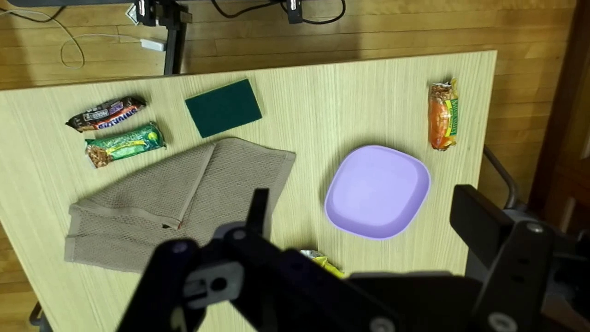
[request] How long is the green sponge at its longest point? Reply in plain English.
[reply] Based on the photo, the length of the green sponge is estimated at 4.4 in.
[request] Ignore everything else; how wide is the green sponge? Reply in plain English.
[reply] The physical width of the green sponge comes out to 2.7 in.
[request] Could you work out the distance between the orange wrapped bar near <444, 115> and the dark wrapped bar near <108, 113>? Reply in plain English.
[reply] The Euclidean distance from the orange wrapped bar near <444, 115> to the dark wrapped bar near <108, 113> measures 21.9 in.
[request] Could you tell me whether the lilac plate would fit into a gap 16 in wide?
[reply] yep
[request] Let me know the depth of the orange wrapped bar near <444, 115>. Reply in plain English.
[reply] The distance between the lens and the orange wrapped bar near <444, 115> is 22.8 in.
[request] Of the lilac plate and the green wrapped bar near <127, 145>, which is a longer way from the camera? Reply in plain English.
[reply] Between the lilac plate and the green wrapped bar near <127, 145>, the greater distance from the camera belongs to the lilac plate.
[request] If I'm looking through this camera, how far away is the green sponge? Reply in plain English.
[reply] The camera's distance to the green sponge comes out to 21.9 in.
